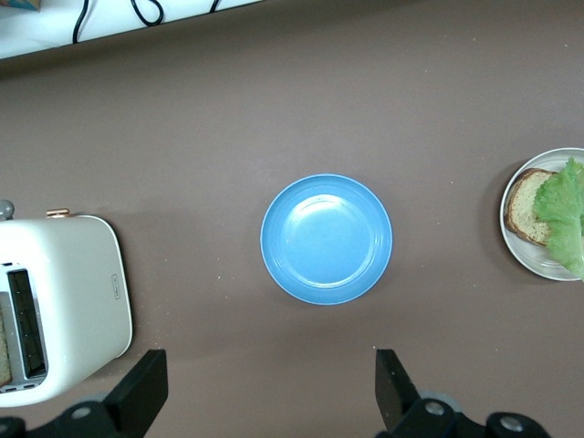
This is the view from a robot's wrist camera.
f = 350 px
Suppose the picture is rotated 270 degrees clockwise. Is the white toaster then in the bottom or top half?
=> Bottom.
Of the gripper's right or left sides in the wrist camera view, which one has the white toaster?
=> Left.
